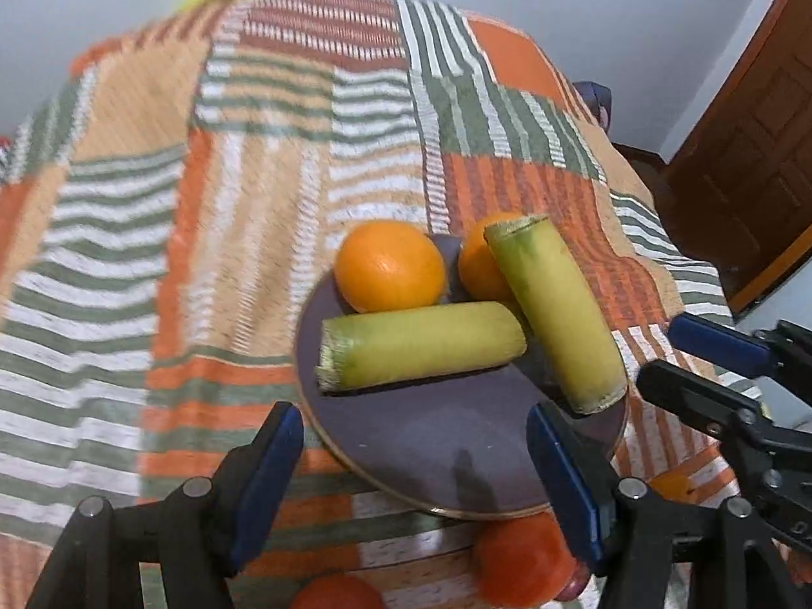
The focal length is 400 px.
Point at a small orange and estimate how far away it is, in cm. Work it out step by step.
Position in the image: (388, 266)
Endpoints: (333, 270), (442, 259)
Size in the image = sqrt((442 - 333)**2 + (270 - 259)**2) = 110 px
Physical size ~ 6.0 cm
Depth = focal length * physical size / size in the image = 400 * 6.0 / 110 = 21.8 cm
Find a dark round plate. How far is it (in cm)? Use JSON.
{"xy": [445, 444], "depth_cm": 19.0}
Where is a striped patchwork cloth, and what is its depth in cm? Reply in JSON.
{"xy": [105, 339], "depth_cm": 18.6}
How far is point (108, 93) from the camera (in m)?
0.237
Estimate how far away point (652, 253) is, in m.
0.376
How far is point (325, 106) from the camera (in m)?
0.312
